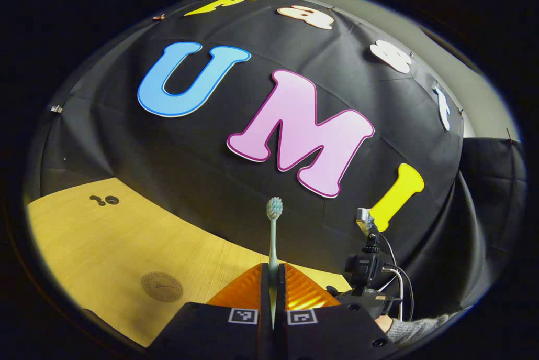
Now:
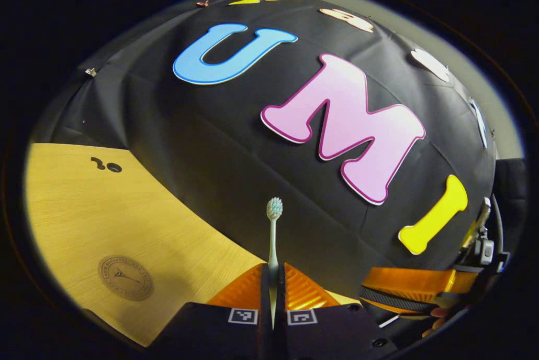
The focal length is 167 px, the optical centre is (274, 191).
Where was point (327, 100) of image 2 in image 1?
[280, 121]
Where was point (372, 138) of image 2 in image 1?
[321, 146]
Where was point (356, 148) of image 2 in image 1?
[308, 157]
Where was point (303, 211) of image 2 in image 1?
hidden
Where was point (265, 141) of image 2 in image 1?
[234, 163]
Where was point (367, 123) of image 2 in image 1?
[316, 134]
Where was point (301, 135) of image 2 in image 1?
[261, 155]
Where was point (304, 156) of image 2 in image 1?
[266, 171]
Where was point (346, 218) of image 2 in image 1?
[308, 211]
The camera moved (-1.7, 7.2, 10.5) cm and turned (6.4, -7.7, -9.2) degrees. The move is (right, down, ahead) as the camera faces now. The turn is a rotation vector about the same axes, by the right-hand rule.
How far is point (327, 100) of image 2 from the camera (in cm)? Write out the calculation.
Match in image 1: (280, 121)
Lens distortion: too large to triangulate
Estimated depth ≈ 30.3 cm
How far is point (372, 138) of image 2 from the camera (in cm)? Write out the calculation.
Match in image 1: (321, 146)
Lens distortion: too large to triangulate
Estimated depth ≈ 31.4 cm
